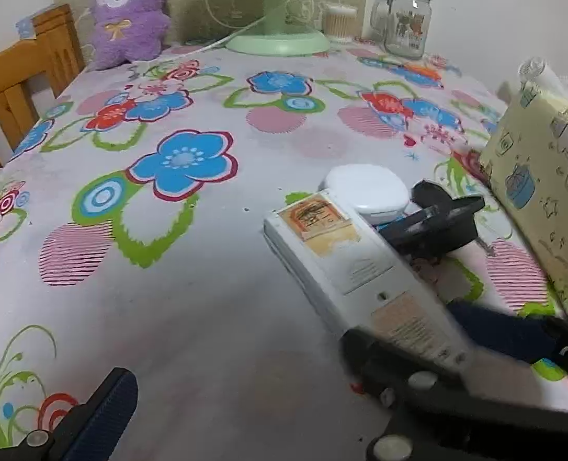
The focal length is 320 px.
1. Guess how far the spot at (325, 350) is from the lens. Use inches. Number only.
5.4
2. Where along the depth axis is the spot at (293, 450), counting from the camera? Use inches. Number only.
4.2
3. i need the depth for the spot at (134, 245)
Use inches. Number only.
6.9
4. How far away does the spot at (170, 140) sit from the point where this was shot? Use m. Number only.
0.255
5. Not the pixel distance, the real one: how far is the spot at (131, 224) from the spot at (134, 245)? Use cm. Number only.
1.9
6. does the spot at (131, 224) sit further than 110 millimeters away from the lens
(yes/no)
yes
